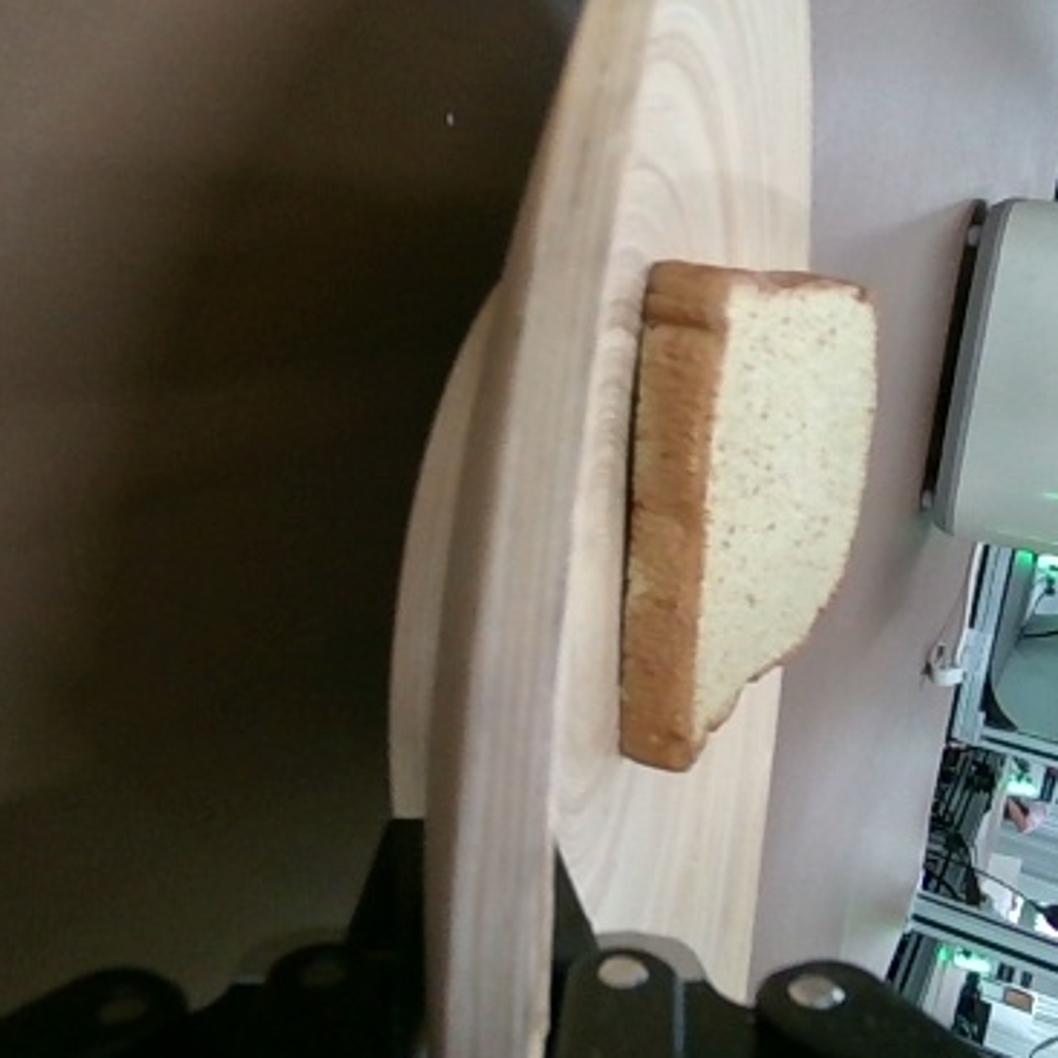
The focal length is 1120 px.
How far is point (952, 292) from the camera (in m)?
0.770
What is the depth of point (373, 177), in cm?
19.0
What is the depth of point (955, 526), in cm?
81.1
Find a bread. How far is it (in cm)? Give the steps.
Location: (759, 364)
Opposite edges: (731, 710), (765, 276)
Size in pixels = sqrt((765 - 731)^2 + (710 - 276)^2) = 435 px
True size: about 10.0 cm
Depth = focal length * true size / size in pixels = 1120 * 10.0 / 435 = 25.7 cm
